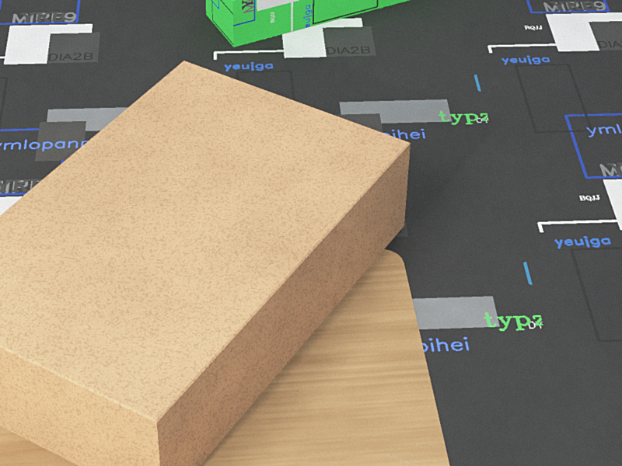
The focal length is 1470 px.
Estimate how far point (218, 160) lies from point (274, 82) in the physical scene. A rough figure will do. approximately 17 centimetres
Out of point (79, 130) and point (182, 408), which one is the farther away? point (79, 130)
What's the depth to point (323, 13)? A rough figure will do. approximately 96 centimetres
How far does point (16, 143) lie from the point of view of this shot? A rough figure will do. approximately 86 centimetres
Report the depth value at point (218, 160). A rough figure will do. approximately 75 centimetres
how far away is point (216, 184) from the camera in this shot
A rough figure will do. approximately 74 centimetres
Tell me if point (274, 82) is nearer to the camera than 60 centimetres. no
